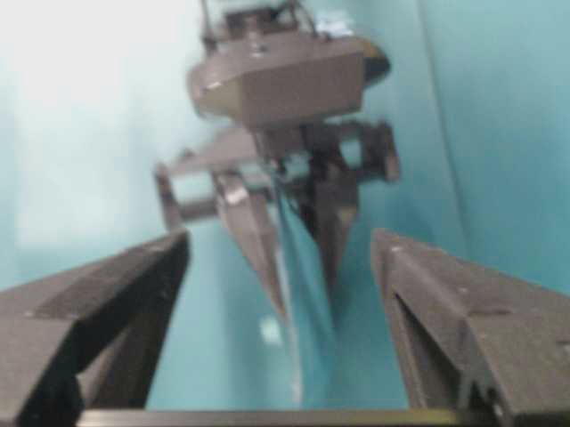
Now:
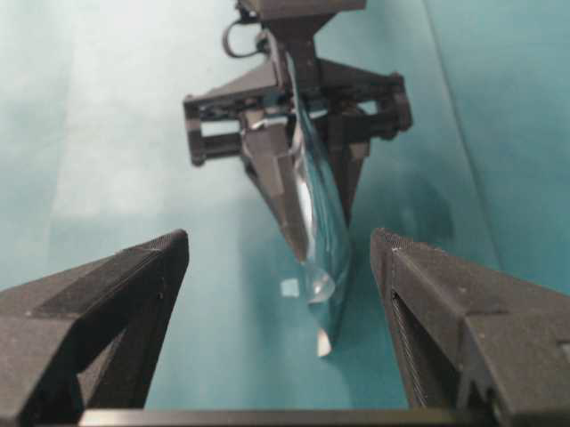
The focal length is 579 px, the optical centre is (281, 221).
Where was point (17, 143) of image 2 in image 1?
out of view
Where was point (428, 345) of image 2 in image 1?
on the gripper
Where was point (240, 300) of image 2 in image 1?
[222, 348]
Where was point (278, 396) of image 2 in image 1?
out of view
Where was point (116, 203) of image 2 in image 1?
[88, 237]
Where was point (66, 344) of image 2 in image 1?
on the gripper
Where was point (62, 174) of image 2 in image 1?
[29, 202]
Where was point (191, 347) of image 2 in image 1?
[175, 398]
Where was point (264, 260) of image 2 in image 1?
[246, 304]
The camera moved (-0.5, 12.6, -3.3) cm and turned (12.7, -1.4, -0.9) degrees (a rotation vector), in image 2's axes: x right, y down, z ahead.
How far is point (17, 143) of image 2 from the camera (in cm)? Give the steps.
Same point in image 1: out of view, so can't triangulate
Depth by eye ≈ 52.6 cm
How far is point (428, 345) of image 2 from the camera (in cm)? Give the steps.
Same point in image 1: it moves with the camera, so can't triangulate
Depth by eye ≈ 12.3 cm
